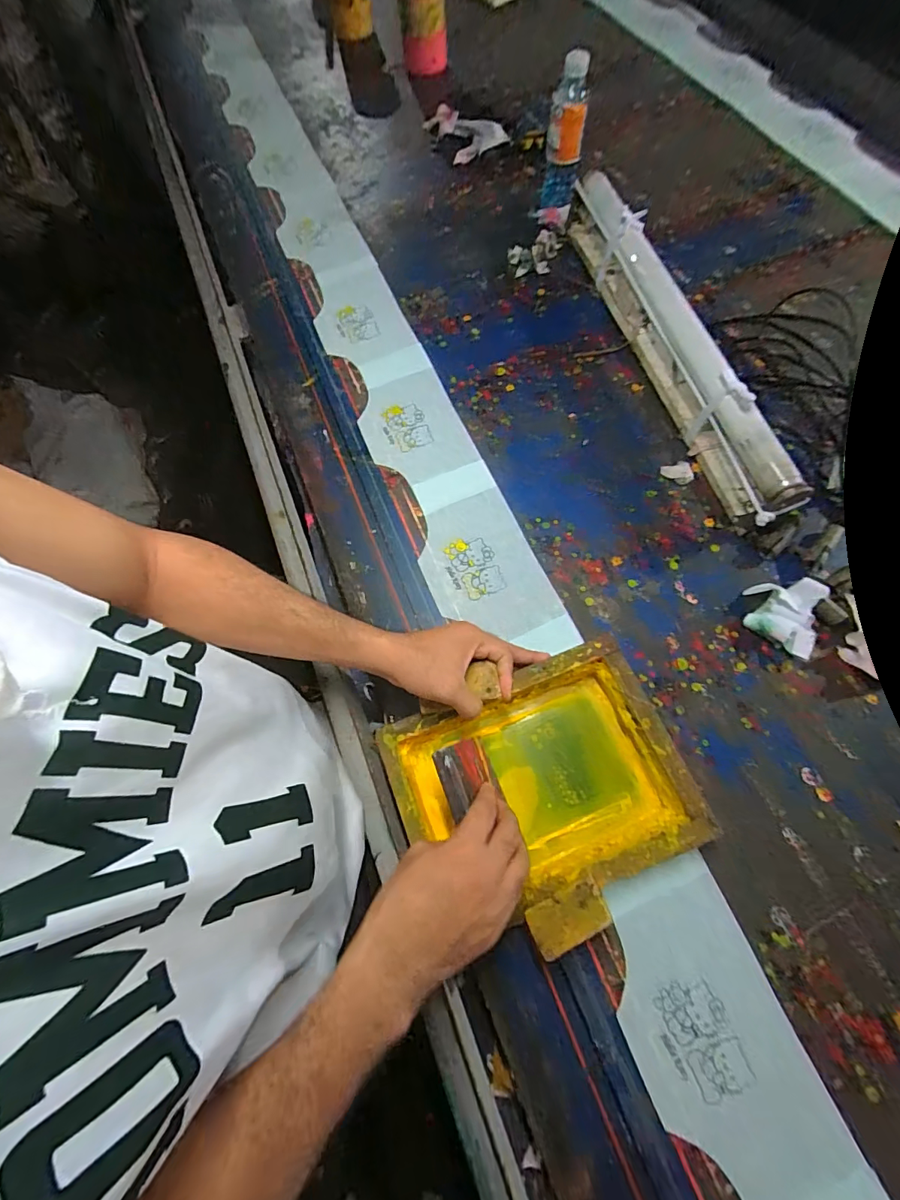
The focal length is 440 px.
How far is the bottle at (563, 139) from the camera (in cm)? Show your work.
Edge pixels: (578, 48), (551, 229)
Real span ~ 27.8 cm
Span in pixels = sqrt((578 - 551)**2 + (229 - 48)**2) = 183 px
Depth = focal length * real span / span in pixels = 440 * 27.8 / 183 = 66.8 cm
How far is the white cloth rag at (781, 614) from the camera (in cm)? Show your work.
Edge pixels: (742, 594), (829, 594)
Real span ~ 9.7 cm
Span in pixels = 829 - 742 = 87 px
Depth = focal length * real span / span in pixels = 440 * 9.7 / 87 = 49.1 cm
